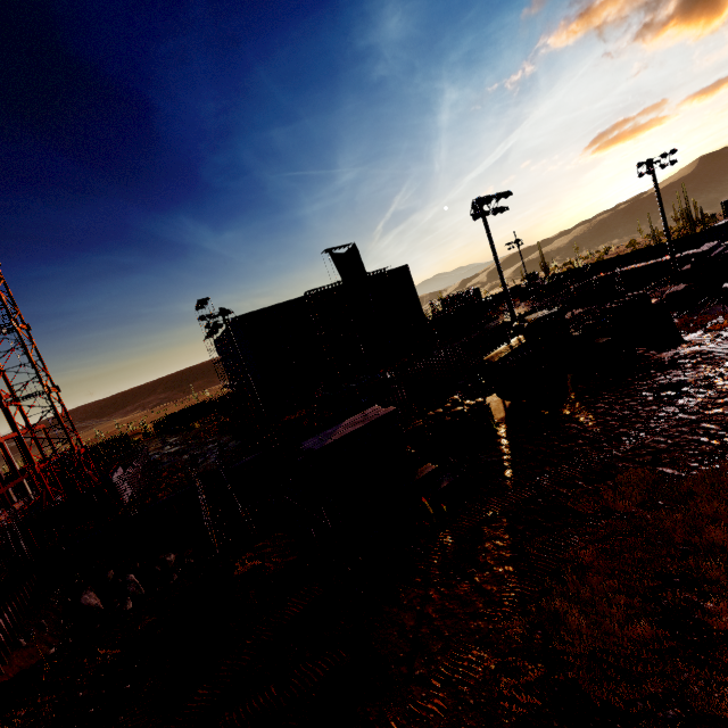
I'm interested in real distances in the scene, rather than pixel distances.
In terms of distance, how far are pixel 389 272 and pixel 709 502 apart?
43.2 metres

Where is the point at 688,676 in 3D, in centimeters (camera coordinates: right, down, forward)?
(525, 504, 588)

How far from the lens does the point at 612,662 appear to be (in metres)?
6.43

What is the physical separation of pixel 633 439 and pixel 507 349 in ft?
21.4

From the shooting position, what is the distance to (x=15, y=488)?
50.8 m

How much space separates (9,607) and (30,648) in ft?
7.57

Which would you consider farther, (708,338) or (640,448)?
(708,338)

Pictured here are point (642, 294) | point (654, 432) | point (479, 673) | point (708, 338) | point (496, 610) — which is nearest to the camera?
point (479, 673)

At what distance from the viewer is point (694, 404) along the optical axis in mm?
13500

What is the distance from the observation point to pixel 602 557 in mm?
8547

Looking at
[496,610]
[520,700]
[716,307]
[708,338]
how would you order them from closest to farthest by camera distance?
1. [520,700]
2. [496,610]
3. [708,338]
4. [716,307]

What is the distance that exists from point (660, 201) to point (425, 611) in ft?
126

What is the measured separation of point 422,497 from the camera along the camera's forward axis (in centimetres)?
1200

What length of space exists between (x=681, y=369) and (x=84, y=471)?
36.9 meters

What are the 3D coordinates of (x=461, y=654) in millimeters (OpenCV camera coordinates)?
(2005, 5991, 7504)

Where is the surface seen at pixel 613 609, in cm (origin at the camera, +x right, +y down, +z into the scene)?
(502, 493, 732)

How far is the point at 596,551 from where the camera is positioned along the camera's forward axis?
859 centimetres

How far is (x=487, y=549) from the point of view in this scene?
10.1 m

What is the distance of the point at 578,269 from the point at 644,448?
58.6m

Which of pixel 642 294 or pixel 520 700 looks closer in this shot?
pixel 520 700

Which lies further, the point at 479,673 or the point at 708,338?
the point at 708,338

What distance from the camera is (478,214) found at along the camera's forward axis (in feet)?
66.9

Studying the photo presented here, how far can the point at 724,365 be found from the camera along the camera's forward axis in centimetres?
1552
